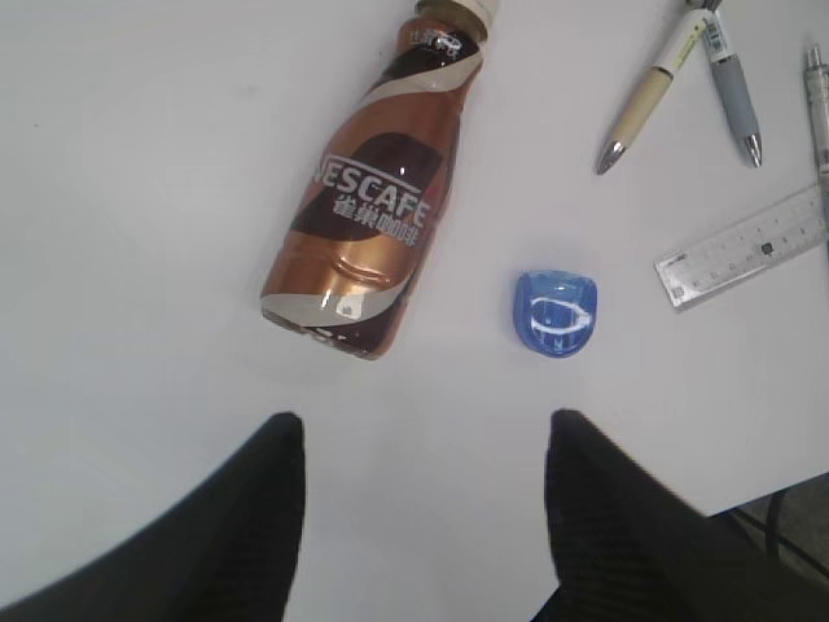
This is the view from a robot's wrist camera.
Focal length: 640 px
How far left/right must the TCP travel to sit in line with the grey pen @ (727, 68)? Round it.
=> 15 centimeters right
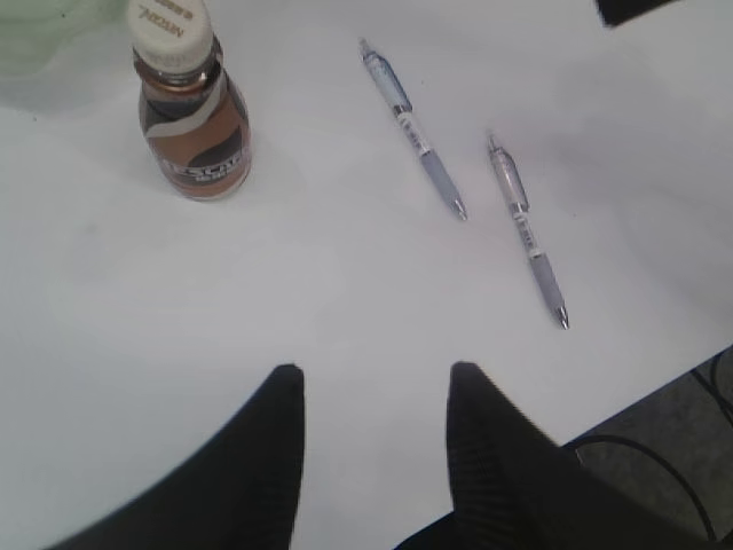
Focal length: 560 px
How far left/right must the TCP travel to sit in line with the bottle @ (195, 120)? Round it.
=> 9 centimeters left
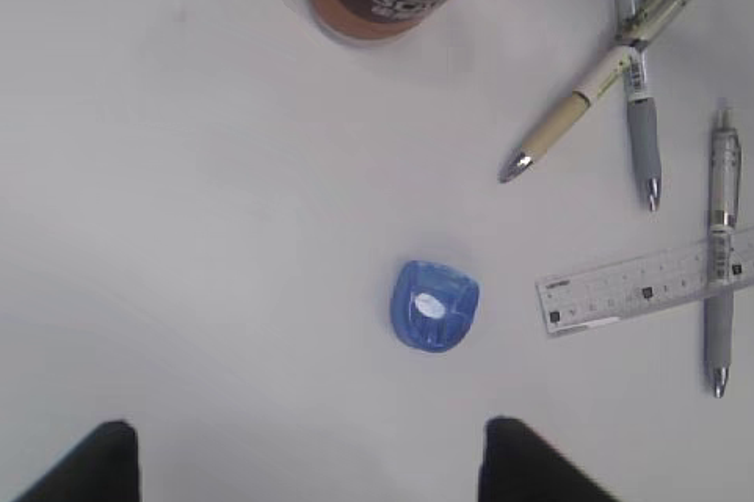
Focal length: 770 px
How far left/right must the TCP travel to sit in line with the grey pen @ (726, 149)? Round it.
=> 22 centimeters right
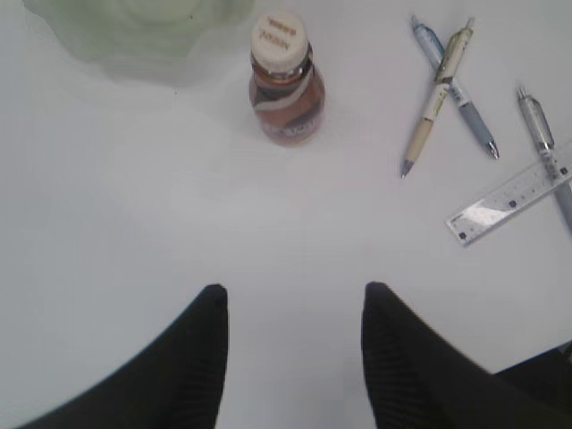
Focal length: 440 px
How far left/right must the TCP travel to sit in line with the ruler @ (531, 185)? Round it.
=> 21 centimeters right
